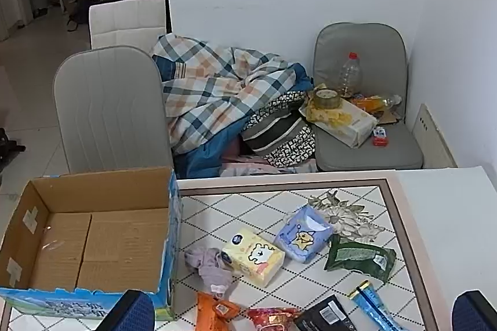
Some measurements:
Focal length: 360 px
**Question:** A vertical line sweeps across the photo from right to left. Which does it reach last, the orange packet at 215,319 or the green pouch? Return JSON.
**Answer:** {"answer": "the orange packet"}

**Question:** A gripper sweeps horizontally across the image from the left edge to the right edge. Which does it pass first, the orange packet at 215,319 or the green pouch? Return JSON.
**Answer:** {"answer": "the orange packet"}

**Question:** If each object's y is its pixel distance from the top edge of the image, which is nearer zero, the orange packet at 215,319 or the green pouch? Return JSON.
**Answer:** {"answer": "the green pouch"}

